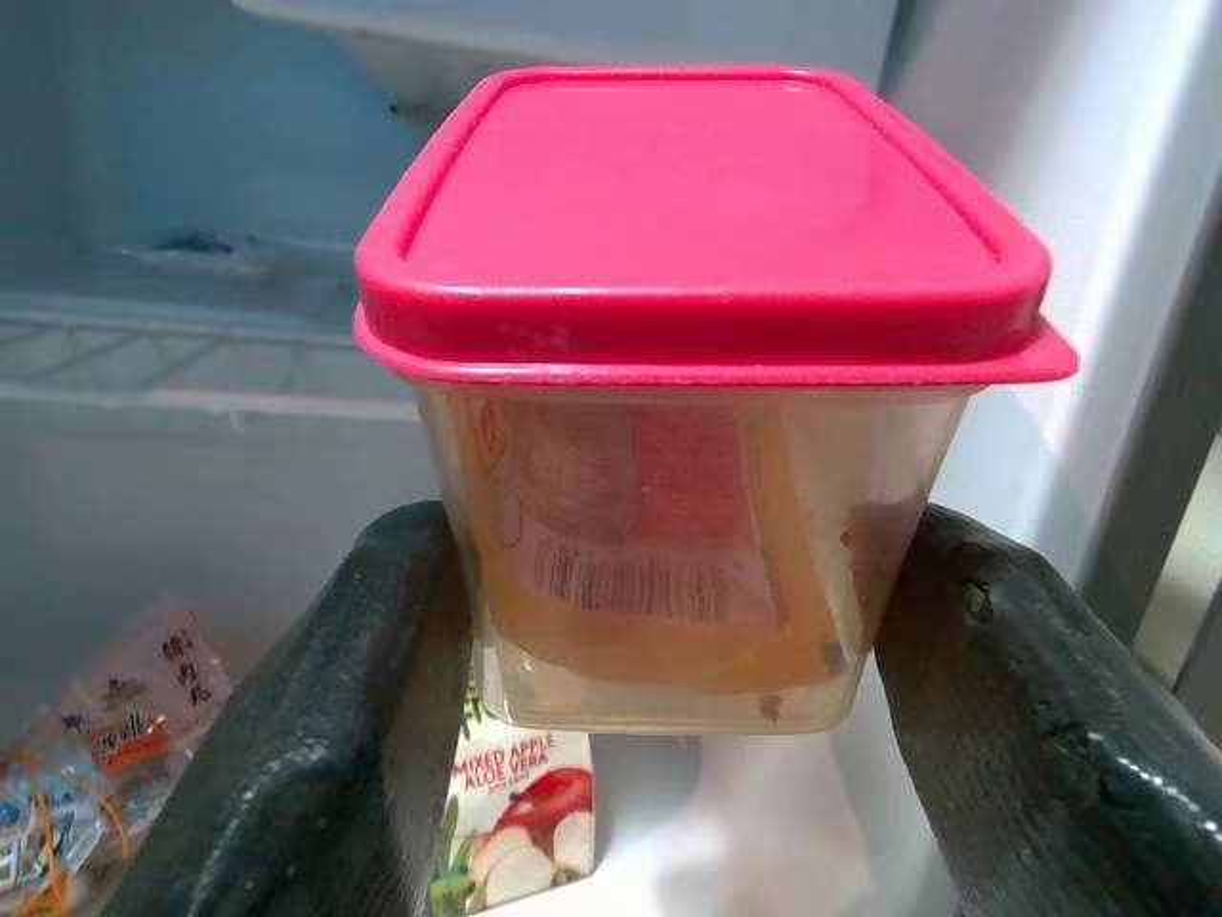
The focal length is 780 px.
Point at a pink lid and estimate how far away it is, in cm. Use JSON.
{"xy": [728, 224], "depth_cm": 7.5}
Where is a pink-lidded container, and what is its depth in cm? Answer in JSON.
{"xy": [697, 310], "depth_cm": 6.0}
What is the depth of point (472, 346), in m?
0.063
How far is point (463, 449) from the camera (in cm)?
7.4
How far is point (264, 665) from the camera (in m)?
0.064
